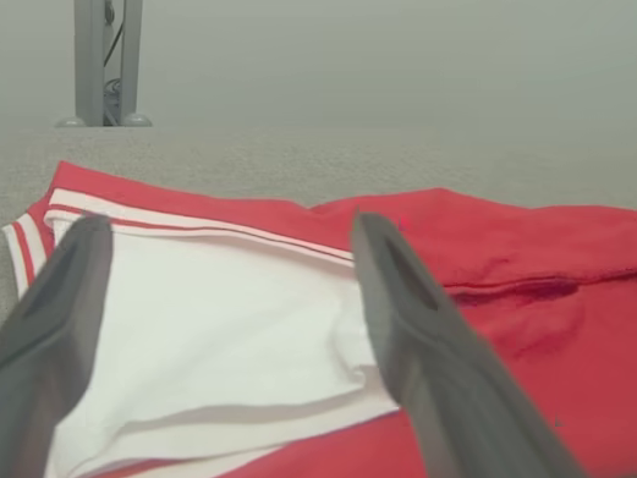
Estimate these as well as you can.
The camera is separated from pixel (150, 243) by 25.2cm.
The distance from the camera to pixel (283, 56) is 71.3cm.
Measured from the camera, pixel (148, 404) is 19.1cm away.
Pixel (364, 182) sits 38.5cm from the camera.
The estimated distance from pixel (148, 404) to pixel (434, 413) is 13.8cm.
